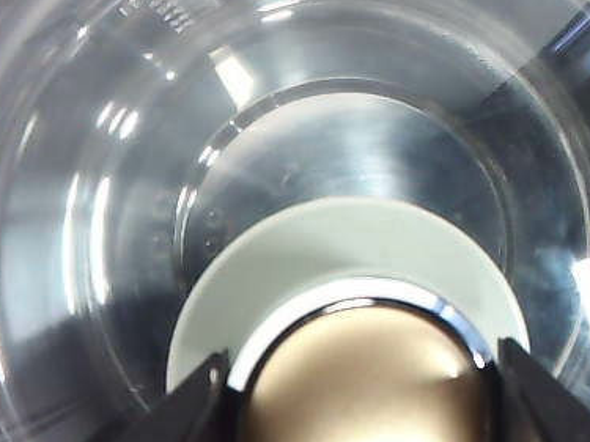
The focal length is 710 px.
- What's the camera's distance to the surface at <114, 33>?
- 21.6 cm
- What's the camera's distance to the surface at <334, 364>?
- 11.7 cm
- What's the camera's distance to the surface at <88, 320>?
- 27.9 cm
- What's the camera's distance to the surface at <99, 304>?
- 28.4 cm
